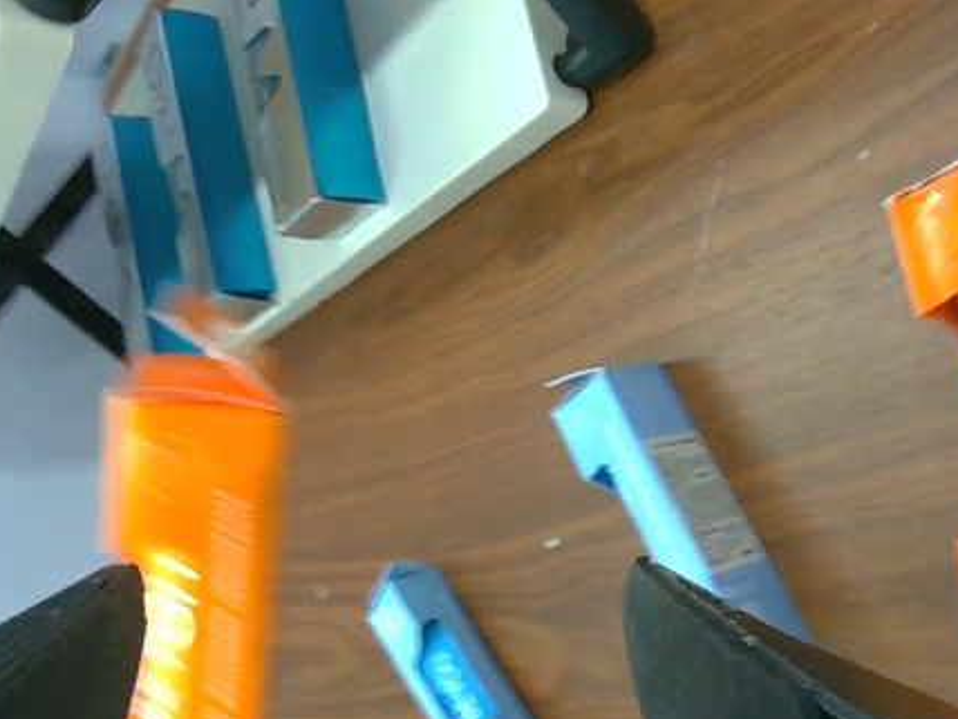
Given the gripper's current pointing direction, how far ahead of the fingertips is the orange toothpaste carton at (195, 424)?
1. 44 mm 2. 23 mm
1
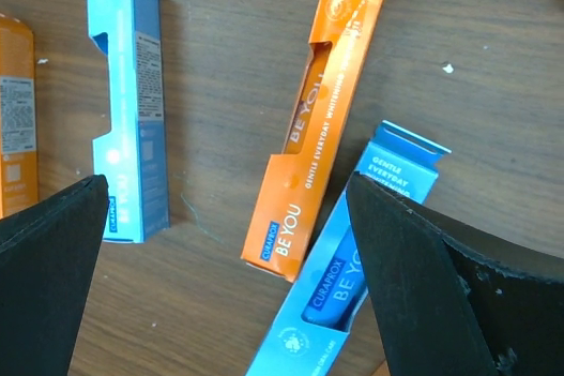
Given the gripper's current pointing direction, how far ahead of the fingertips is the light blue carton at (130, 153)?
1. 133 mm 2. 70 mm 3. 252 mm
2
